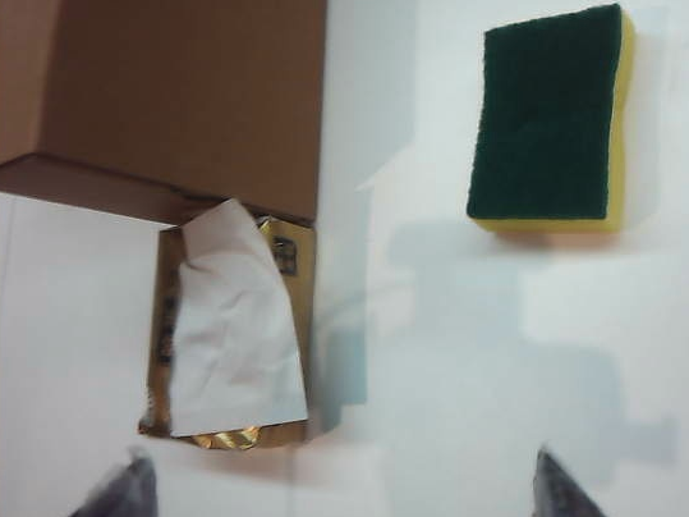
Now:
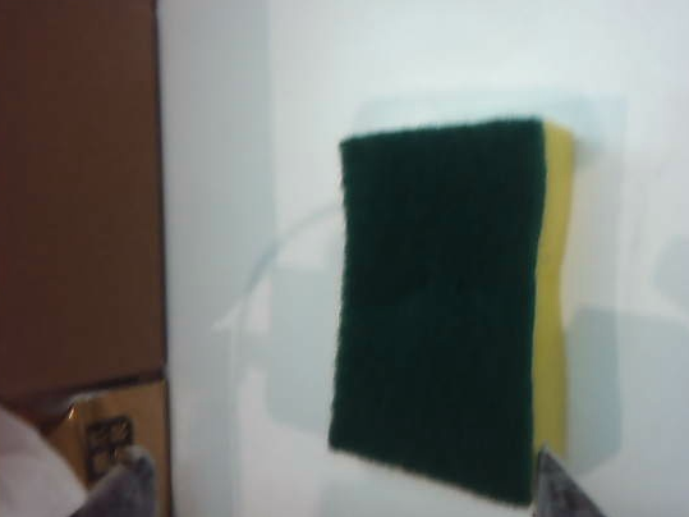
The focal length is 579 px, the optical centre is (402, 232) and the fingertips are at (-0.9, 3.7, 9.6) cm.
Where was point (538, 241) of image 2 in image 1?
[615, 75]
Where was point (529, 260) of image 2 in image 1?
[610, 83]
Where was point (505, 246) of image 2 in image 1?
[594, 79]
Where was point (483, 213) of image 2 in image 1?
[581, 62]
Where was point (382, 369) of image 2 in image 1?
[506, 164]
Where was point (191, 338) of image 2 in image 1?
[336, 200]
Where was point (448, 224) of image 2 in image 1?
[556, 72]
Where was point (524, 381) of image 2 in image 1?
[603, 152]
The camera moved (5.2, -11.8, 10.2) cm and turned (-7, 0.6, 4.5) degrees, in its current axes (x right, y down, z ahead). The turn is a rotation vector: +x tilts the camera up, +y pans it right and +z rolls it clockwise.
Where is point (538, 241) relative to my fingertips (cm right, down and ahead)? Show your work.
Match in image 1: (615, 75)
Lens distortion: small
Without the rotation = (615, 75) rotated by (7, -0.6, -4.5) degrees = (601, -20)
Shift in y = -20 - 241 = -261 px
Pixels from centre = -20 - 232 = -252 px
Depth = (focal length * move down - pixels from centre * move ahead) / shift = (579 * (-11.8) - (-252) * 10.2) / (-261) = (-6832.2 - (-2570.4)) / (-261) = -4261.8 / (-261) = 16.3 cm
Right of the camera = (x - centre x) * depth / focal length = (538 - 402) * 16.3 / 579 = 3.8 cm
Down from the camera = (y - centre y) * depth / focal length = (241 - 232) * 16.3 / 579 = 0.3 cm
Offset = (right, down, depth) - fingertips = (3.8, 0.3, 16.3) - (-0.9, 3.7, 9.6) = (4.7, -3.4, 6.7) cm
Between the fingers? no
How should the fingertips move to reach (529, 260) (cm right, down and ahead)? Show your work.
Match in image 1: (610, 83)
Lens distortion: small
Without the rotation = (610, 83) rotated by (7, -0.6, -4.5) degrees = (596, -11)
Shift in y = -11 - 260 = -271 px
Pixels from centre = -11 - 232 = -243 px
Depth = (focal length * move down - pixels from centre * move ahead) / shift = (579 * (-11.8) - (-243) * 10.2) / (-271) = (-6832.2 - (-2478.6)) / (-271) = -4353.6 / (-271) = 16.1 cm
Right of the camera = (x - centre x) * depth / focal length = (529 - 402) * 16.1 / 579 = 3.5 cm
Down from the camera = (y - centre y) * depth / focal length = (260 - 232) * 16.1 / 579 = 0.8 cm
Offset = (right, down, depth) - fingertips = (3.5, 0.8, 16.1) - (-0.9, 3.7, 9.6) = (4.4, -2.9, 6.5) cm
Between the fingers? no
